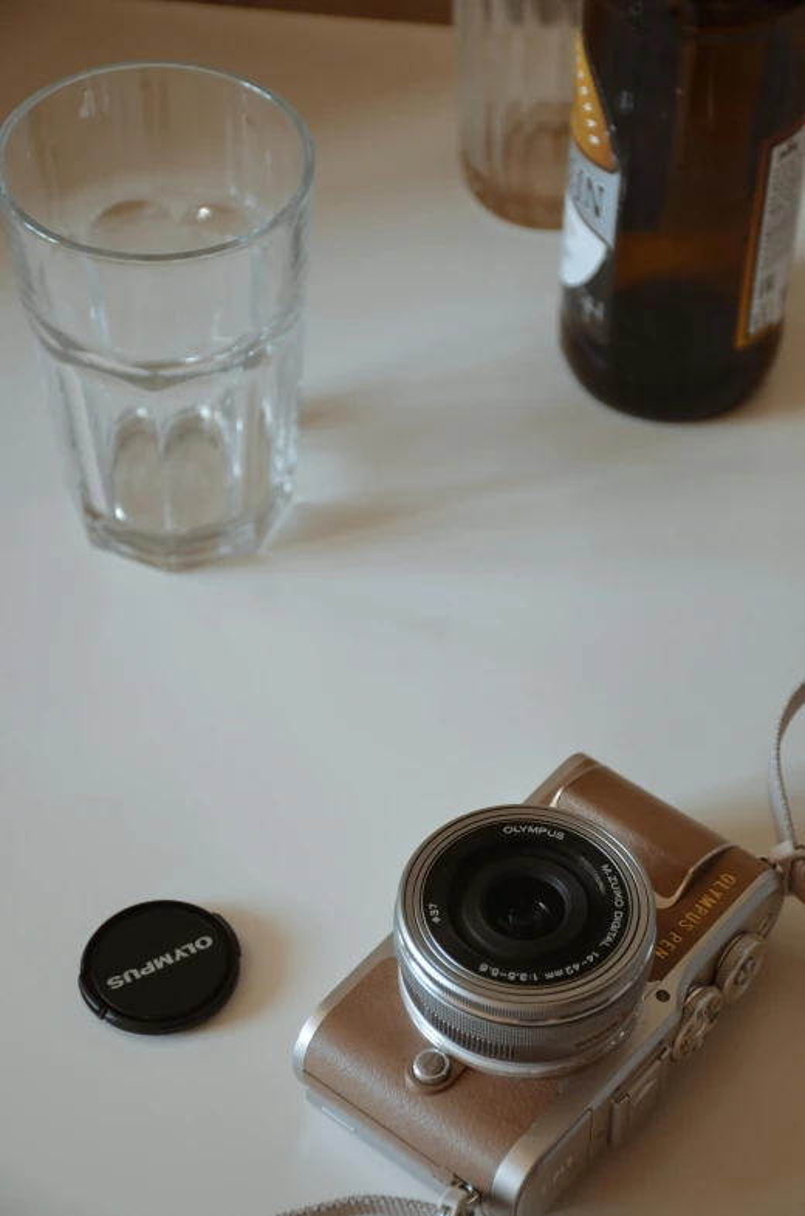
open gripper how much for the camera lens at pixel (525,941)?
6.0 cm

What's the range from the camera to the brown leather camera grip at pixel (420,1117)?
53.9 cm

Confirm or deny: the camera is wider than 21 cm.
nope

